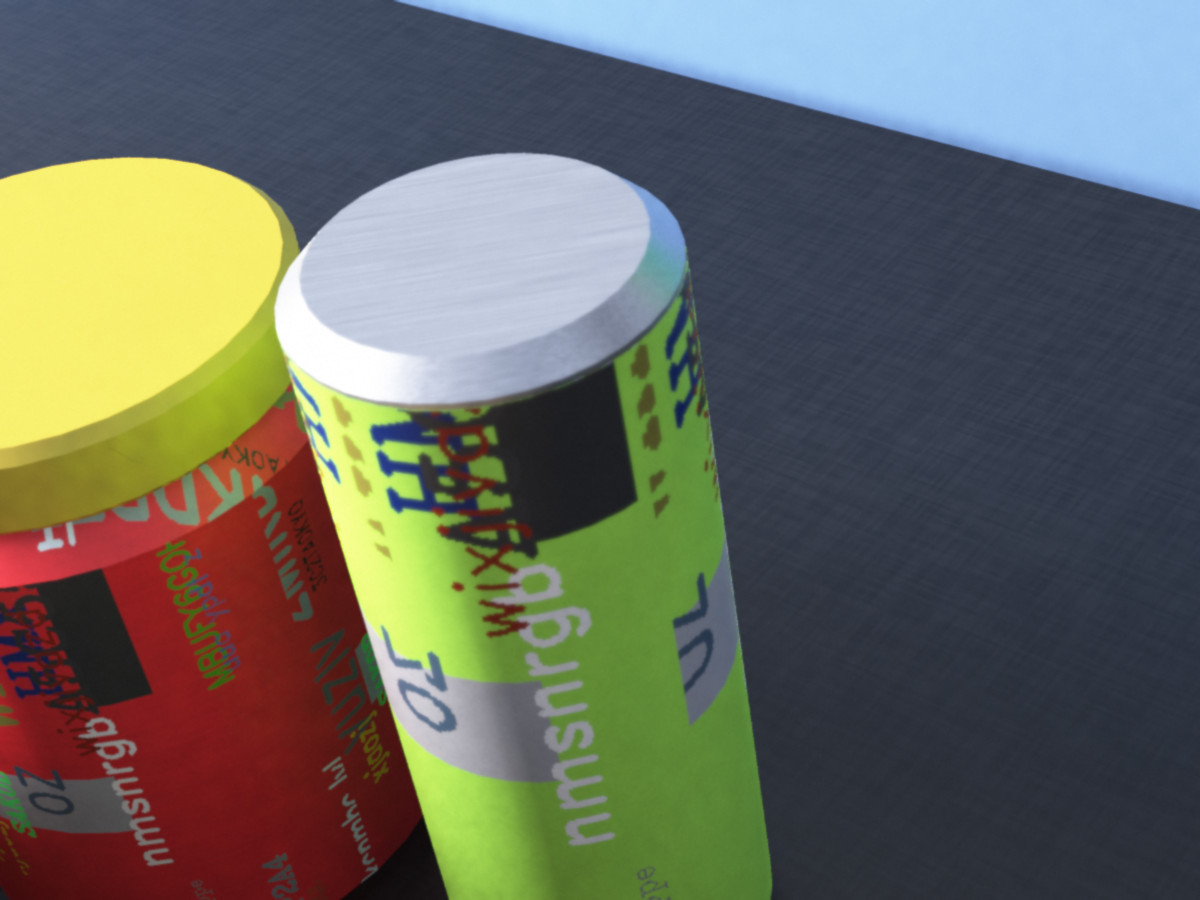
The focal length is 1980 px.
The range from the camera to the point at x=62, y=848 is 31.6 centimeters.
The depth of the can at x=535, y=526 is 24.5 centimeters.
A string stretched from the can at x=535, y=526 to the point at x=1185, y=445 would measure 20.3 centimeters.
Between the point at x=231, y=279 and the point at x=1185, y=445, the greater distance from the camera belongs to the point at x=1185, y=445.
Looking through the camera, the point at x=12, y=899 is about 34.4 centimeters away.
